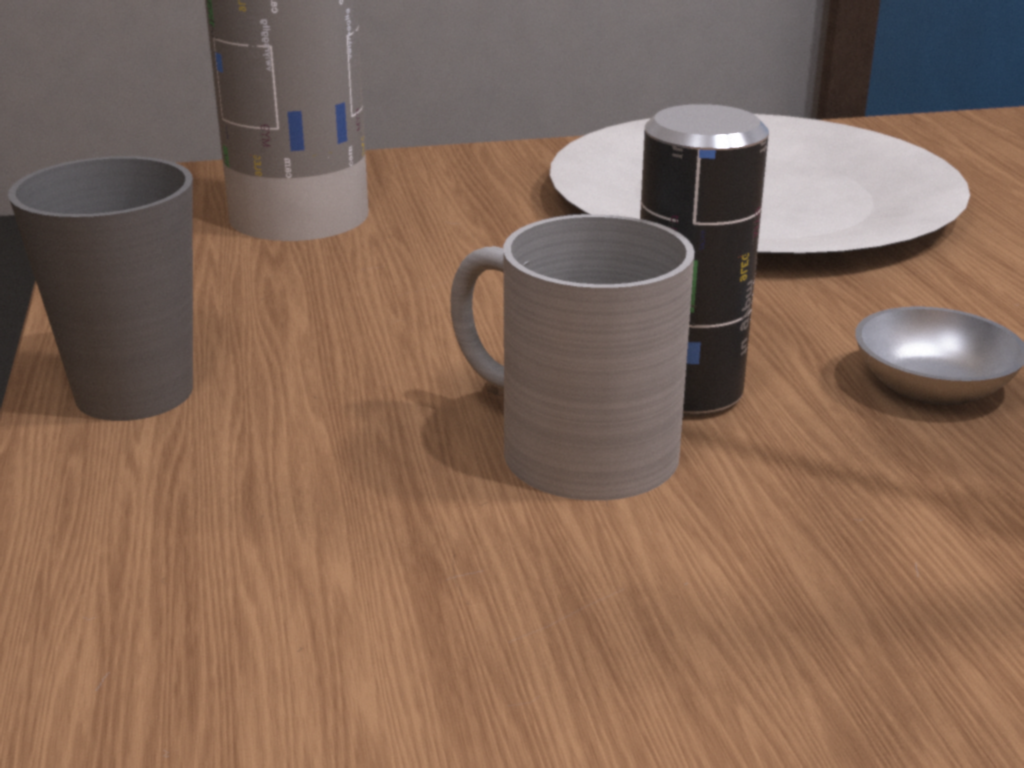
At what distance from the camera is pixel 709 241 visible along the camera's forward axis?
55.3 cm

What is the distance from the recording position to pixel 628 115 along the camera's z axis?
308.5cm

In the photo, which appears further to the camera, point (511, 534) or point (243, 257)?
point (243, 257)

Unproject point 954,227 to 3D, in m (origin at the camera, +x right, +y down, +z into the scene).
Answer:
(0.276, -0.098, 0.808)

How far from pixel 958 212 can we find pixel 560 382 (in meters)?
0.377

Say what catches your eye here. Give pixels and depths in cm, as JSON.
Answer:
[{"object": "mug", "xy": [587, 351], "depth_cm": 50.5}, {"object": "cup", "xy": [115, 278], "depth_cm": 55.4}]

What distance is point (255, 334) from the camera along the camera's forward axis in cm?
67.4

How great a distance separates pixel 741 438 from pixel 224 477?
22.8cm

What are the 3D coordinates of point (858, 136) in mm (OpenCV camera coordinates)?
(245, -175, 916)

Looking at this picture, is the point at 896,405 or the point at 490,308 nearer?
the point at 896,405

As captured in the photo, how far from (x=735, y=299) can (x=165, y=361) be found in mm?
258

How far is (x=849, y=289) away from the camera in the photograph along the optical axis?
2.378 ft

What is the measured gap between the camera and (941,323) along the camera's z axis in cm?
64.4

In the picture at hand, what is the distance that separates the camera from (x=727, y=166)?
53.8 centimetres

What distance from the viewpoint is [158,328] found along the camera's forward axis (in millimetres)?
578

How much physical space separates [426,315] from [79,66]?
100.19 inches

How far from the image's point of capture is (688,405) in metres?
0.592

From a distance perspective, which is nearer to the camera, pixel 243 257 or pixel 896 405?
pixel 896 405
